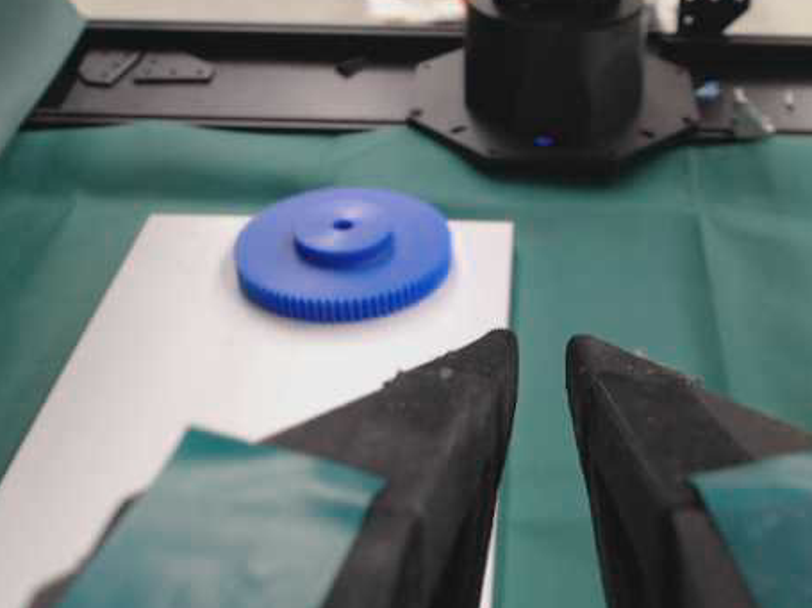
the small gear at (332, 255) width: 10.8 centimeters
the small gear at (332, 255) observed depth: 56.2 centimeters
